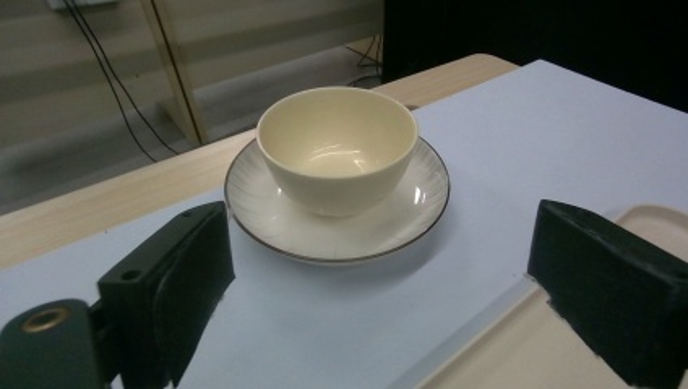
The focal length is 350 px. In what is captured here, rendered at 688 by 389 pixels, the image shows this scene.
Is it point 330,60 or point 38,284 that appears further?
point 330,60

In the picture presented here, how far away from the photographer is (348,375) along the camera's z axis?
207mm

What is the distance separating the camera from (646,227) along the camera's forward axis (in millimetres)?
285

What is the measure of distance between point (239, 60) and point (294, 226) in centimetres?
129.5

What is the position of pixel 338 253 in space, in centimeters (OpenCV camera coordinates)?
(-0.4, 4.3, 25.9)

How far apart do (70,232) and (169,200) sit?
8.6 cm

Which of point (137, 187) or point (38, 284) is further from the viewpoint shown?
point (137, 187)

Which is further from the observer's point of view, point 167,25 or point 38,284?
point 167,25

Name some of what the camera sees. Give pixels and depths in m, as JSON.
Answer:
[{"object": "bowl", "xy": [336, 149], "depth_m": 0.339}]

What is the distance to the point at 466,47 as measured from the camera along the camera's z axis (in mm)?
1117

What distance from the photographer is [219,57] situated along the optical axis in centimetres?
134.0

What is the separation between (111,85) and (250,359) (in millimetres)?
1272

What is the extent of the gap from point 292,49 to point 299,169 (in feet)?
4.368

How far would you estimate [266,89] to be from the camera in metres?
1.649

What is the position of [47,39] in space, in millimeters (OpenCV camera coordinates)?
(-855, -449, 1010)

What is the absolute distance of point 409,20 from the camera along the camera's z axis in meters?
1.241

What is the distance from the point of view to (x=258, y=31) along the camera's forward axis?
1.369 metres

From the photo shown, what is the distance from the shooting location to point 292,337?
22.3 centimetres
